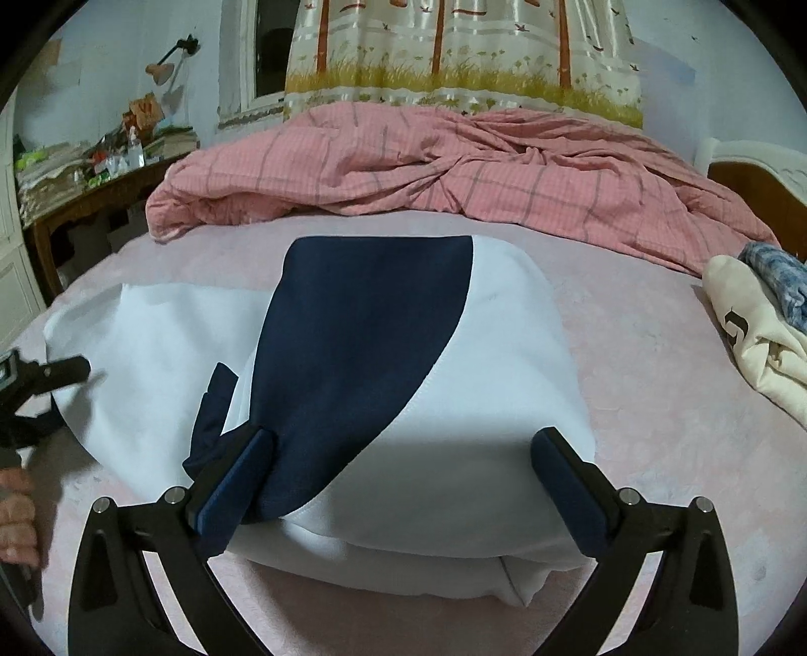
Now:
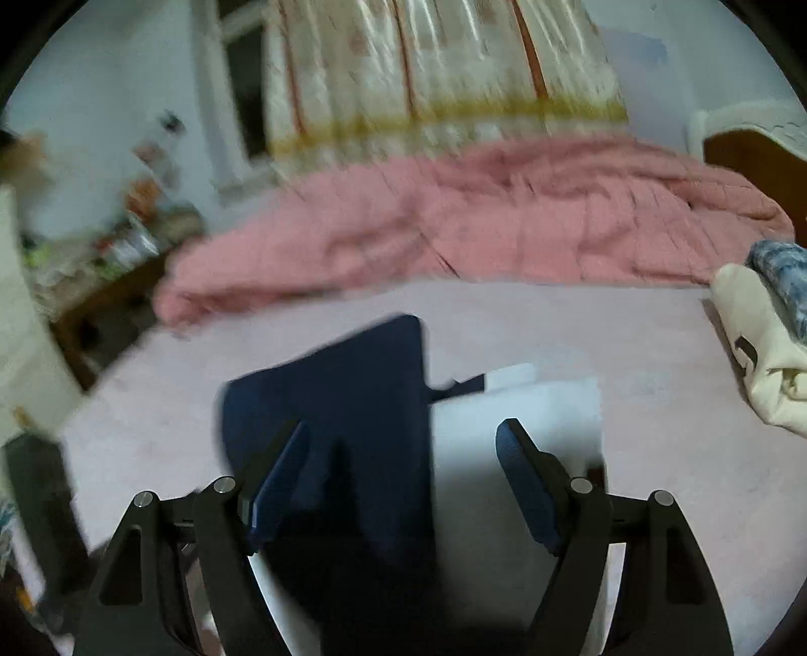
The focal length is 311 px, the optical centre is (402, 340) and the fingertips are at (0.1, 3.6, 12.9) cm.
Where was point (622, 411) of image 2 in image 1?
[625, 341]
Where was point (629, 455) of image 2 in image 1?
[634, 379]
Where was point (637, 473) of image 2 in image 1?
[643, 394]
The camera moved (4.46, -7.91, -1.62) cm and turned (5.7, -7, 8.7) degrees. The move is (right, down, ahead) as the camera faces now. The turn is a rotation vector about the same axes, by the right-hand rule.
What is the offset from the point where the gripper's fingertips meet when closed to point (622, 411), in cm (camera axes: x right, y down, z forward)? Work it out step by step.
In image 1: (625, 341)
Lens distortion: too large to triangulate
Estimated depth ≈ 23.2 cm
Right of the camera ≈ 20.6 cm
Down from the camera ≈ 6.6 cm
Offset = (right, down, depth) − fingertips = (20.6, 6.6, 23.2) − (0.1, 3.6, 12.9) = (20.5, 3.0, 10.3) cm
Would the fingertips close on that exact spot? no
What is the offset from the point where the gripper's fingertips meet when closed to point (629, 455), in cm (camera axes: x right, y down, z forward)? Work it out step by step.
In image 1: (634, 379)
Lens distortion: too large to triangulate
Estimated depth ≈ 19.2 cm
Right of the camera ≈ 18.7 cm
Down from the camera ≈ 9.5 cm
Offset = (right, down, depth) − fingertips = (18.7, 9.5, 19.2) − (0.1, 3.6, 12.9) = (18.6, 5.9, 6.3) cm
Would the fingertips close on that exact spot? no
